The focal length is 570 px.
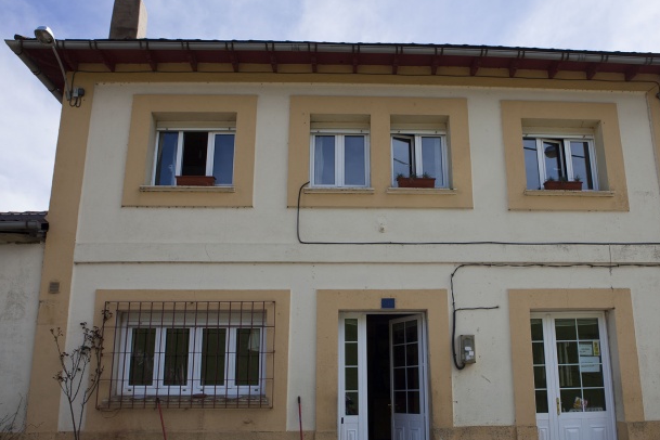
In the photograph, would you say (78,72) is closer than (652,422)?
No

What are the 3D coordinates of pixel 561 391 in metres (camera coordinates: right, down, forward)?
(3.12, 2.31, 7.33)

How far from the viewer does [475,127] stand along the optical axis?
804 cm

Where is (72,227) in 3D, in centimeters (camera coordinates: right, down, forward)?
(-341, 10, 780)

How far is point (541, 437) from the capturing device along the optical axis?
7.15 meters

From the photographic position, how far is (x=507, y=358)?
7191 mm

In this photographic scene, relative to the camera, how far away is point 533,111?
809 cm

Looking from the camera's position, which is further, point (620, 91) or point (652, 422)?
point (620, 91)

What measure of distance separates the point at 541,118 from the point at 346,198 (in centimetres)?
310

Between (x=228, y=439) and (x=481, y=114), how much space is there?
5573 millimetres

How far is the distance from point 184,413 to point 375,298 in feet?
9.17

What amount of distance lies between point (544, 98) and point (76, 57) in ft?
21.9

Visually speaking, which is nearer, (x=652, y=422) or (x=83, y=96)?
(x=652, y=422)

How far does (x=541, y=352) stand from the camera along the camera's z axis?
7431mm

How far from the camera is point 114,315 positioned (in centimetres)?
751

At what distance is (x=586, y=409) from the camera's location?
7.27 meters

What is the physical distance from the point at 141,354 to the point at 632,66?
7884mm

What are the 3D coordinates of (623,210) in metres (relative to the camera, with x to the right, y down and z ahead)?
(4.12, -0.13, 7.67)

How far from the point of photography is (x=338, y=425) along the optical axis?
7163mm

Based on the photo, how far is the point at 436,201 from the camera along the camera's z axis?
25.3 feet

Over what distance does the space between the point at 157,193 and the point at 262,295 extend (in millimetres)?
2013
